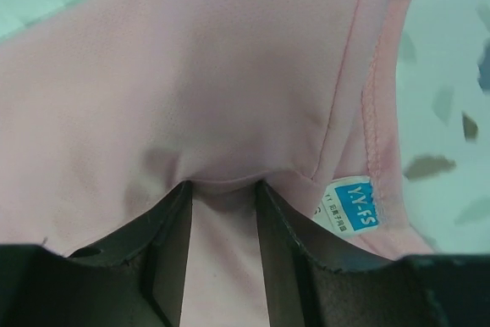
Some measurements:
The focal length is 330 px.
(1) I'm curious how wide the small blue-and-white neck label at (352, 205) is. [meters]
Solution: 0.028 m.
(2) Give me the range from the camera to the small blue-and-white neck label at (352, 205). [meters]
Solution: 0.154 m.
